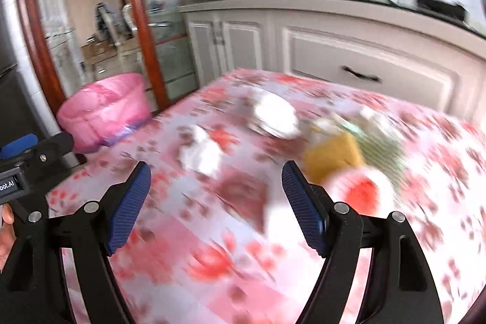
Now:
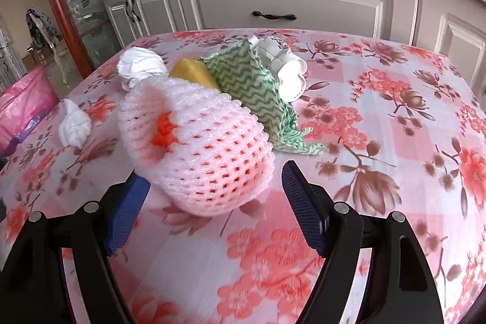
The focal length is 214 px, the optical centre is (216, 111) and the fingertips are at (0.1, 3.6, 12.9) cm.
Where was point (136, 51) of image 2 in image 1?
[264, 91]
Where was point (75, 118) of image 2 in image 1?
[211, 149]
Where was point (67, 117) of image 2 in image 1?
[199, 144]
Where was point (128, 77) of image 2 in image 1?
[261, 119]
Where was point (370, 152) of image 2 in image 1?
[431, 210]
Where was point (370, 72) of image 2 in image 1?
[436, 147]
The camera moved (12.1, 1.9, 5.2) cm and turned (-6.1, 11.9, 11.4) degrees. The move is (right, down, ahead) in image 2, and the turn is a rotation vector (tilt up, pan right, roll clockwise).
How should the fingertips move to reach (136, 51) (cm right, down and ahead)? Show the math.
Same point in image 1: (264, 91)
Lens distortion: too large to triangulate
Depth by eye ≈ 26.2 cm
Right of the camera ≈ -10.7 cm
Down from the camera ≈ -8.0 cm
Offset = (right, down, depth) - fingertips = (-10.7, -8.0, 26.2) - (0.1, 3.6, 12.9) = (-10.8, -11.6, 13.3) cm
Would the fingertips close on that exact spot? no
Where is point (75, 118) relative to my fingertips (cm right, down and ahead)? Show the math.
Same point in image 1: (211, 149)
Lens distortion: too large to triangulate
Depth by eye ≈ 22.6 cm
Right of the camera ≈ -17.8 cm
Down from the camera ≈ 0.9 cm
Offset = (right, down, depth) - fingertips = (-17.8, 0.9, 22.6) - (0.1, 3.6, 12.9) = (-17.9, -2.7, 9.7) cm
Would the fingertips close on that exact spot? no
